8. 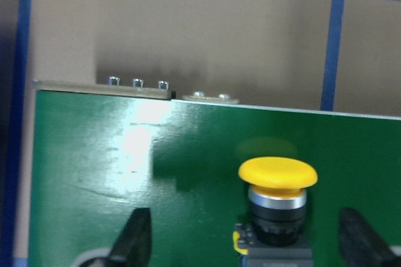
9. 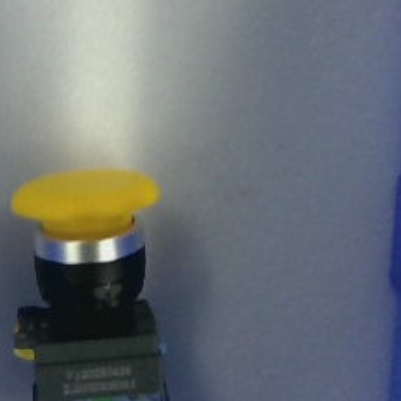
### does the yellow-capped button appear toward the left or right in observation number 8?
Right.

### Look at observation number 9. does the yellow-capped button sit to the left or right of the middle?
Left.

